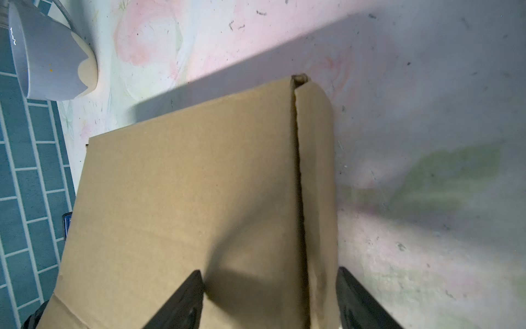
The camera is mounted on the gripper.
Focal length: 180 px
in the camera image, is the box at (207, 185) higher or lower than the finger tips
The box at (207, 185) is higher in the camera image.
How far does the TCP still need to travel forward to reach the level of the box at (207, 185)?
It's 3.1 cm.
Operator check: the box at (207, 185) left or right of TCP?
Left, no doubt.
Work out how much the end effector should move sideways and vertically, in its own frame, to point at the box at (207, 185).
Go 3.5 cm to the left and 3.2 cm up.
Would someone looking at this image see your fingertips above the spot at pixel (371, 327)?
Yes.
